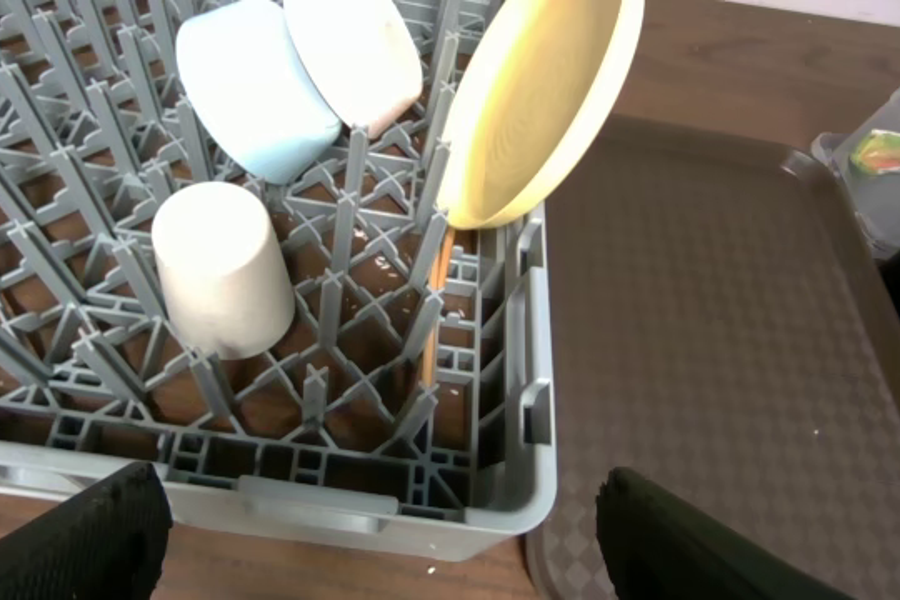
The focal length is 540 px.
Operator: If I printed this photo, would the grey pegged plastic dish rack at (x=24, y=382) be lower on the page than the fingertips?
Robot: No.
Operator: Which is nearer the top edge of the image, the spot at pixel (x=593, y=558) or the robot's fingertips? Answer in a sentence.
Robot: The robot's fingertips are closer to the top edge than the spot at pixel (x=593, y=558).
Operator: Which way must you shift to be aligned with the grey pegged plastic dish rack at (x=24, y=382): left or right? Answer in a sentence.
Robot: The lateral correction needed for the grey pegged plastic dish rack at (x=24, y=382) is to the left.
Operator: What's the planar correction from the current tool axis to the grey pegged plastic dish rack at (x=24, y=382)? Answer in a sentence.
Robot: The gripper should go 197 mm to the left and 98 mm down.
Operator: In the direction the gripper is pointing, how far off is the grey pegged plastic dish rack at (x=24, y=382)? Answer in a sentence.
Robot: The approach-axis offset between the TCP and the grey pegged plastic dish rack at (x=24, y=382) is 174 mm.
